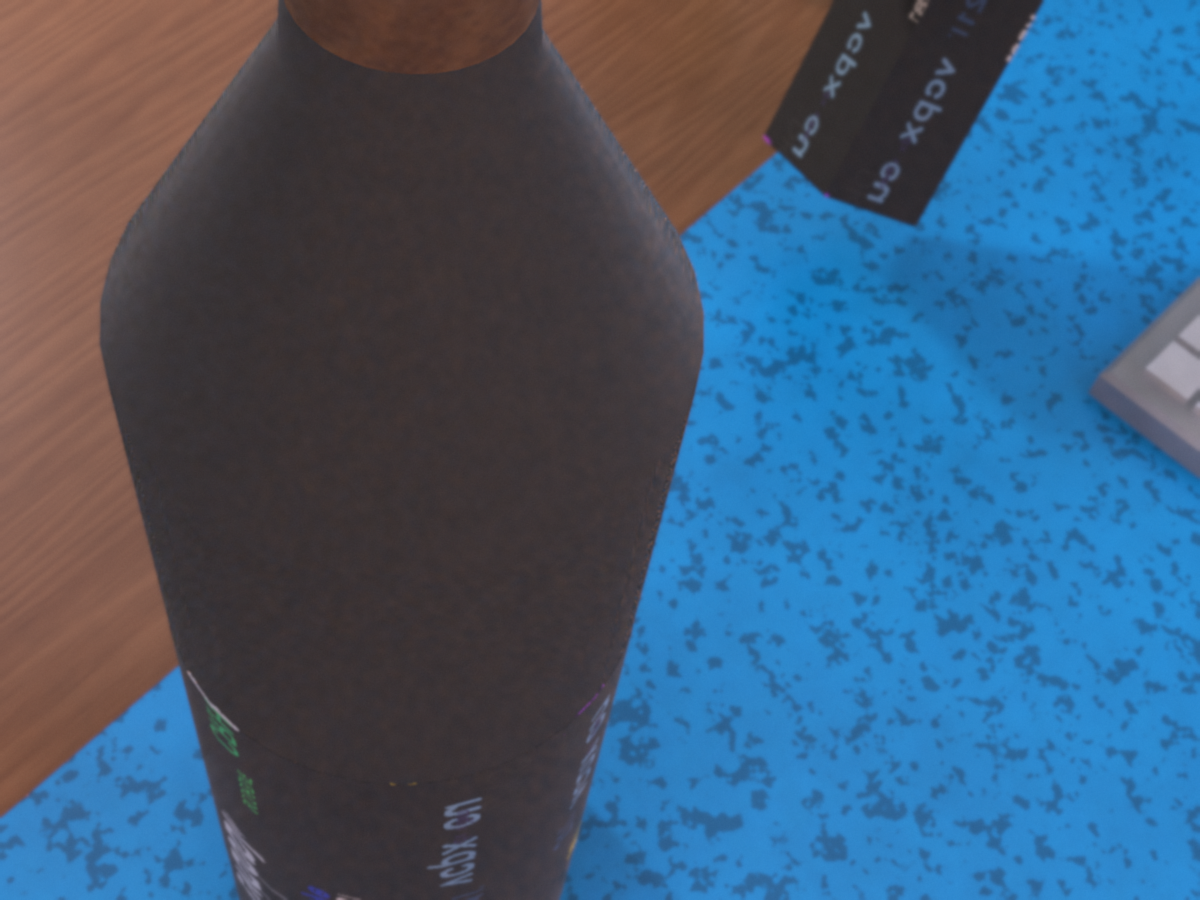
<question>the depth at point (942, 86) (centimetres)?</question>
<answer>50.3 centimetres or so.</answer>
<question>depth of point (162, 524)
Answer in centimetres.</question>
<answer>24.5 centimetres, roughly.</answer>
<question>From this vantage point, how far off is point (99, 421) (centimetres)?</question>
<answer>50.1 centimetres or so.</answer>
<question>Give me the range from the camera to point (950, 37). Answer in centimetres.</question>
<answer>The camera is 49.5 centimetres from point (950, 37).</answer>
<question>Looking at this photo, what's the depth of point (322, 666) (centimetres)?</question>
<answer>25.1 centimetres from the camera.</answer>
